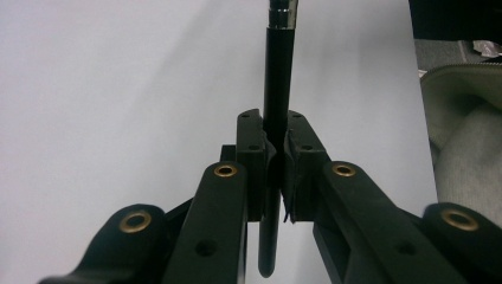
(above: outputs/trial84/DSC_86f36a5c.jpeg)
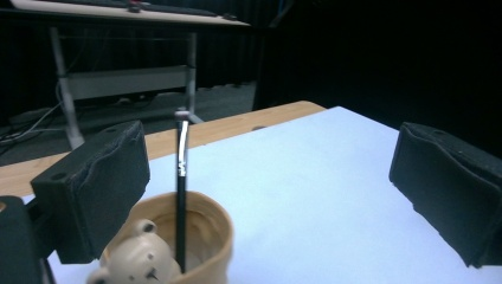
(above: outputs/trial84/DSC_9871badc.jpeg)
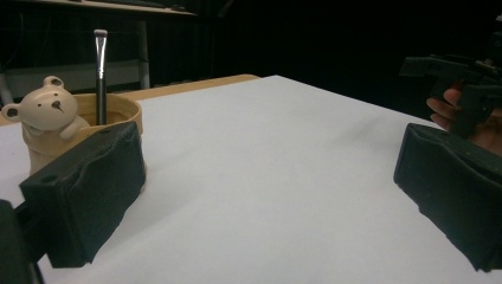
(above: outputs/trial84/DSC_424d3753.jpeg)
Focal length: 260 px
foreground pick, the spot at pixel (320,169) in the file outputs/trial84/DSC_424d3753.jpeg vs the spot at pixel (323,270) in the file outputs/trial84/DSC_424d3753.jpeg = the spot at pixel (323,270) in the file outputs/trial84/DSC_424d3753.jpeg
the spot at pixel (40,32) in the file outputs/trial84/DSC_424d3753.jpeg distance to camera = 142.1cm
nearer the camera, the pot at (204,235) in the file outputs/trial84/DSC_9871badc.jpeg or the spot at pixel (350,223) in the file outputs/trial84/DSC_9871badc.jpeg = the pot at (204,235) in the file outputs/trial84/DSC_9871badc.jpeg
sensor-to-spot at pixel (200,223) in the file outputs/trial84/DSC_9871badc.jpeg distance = 18.9cm
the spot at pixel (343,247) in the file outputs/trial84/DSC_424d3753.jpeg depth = 20.7cm
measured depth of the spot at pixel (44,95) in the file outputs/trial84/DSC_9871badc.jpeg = 165.0cm
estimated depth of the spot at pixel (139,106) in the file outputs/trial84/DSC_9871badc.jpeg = 200.5cm
